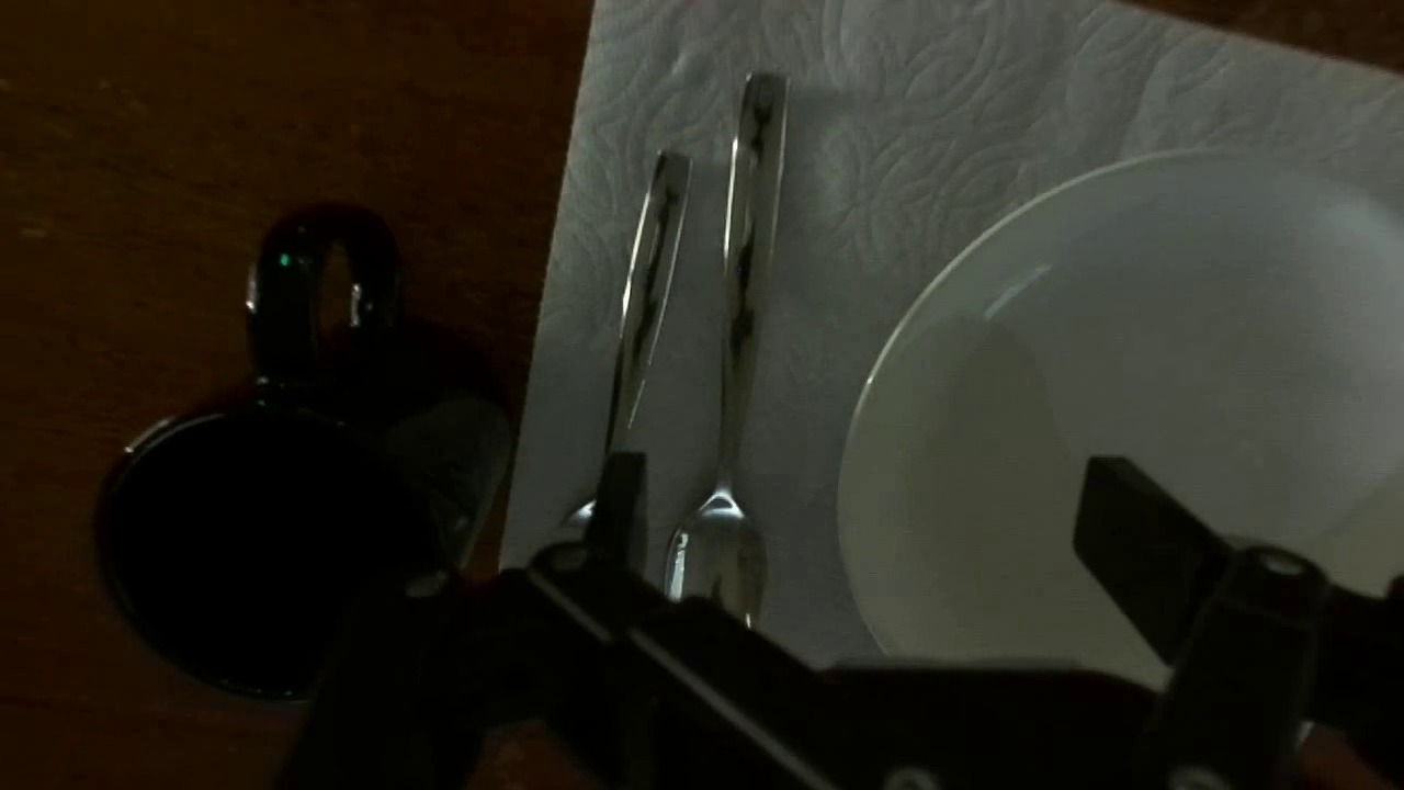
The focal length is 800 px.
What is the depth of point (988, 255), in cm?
25.3
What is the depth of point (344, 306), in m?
0.27
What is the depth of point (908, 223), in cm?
26.7
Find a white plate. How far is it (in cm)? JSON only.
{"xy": [1163, 325], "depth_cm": 27.0}
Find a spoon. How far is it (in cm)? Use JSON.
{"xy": [714, 568], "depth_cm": 30.4}
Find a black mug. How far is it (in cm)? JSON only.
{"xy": [314, 486], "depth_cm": 19.8}
